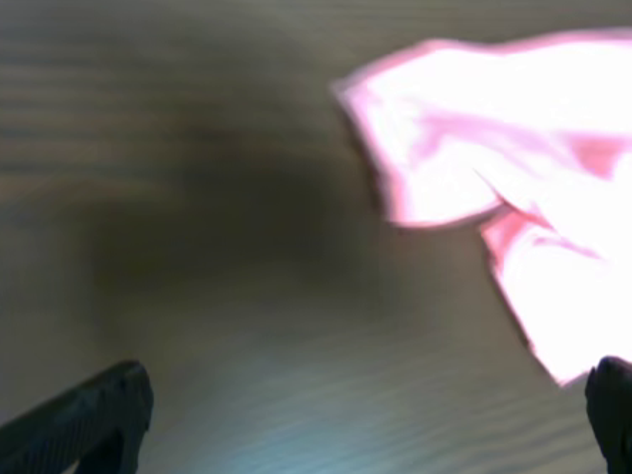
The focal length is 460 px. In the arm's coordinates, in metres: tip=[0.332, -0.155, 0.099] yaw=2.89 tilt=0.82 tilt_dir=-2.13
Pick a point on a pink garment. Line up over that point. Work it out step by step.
Pink garment: at (628, 138)
Spot straight below the gripper: (287, 375)
Error right in the picture ≈ 0.197 m
Error up in the picture ≈ 0.139 m
Picture right, in the arm's axes = (cos(yaw), sin(yaw)) = (cos(2.89), sin(2.89)) = (-0.969, 0.249)
Picture up, in the arm's axes = (-sin(yaw), cos(yaw)) = (-0.249, -0.969)
Move = error right × picture right + error up × picture up = 0.197 × (-0.969, 0.249) + 0.139 × (-0.249, -0.969) = (-0.226, -0.086) m
Target = tip + move = (0.332, -0.155) + (-0.226, -0.086) = (0.106, -0.241) m
Distance to move = √((-0.226)² + (-0.086)²) = 0.242 m
Lined up before moving (within 0.02 m)? 0.242 ≥ 0.02, so no
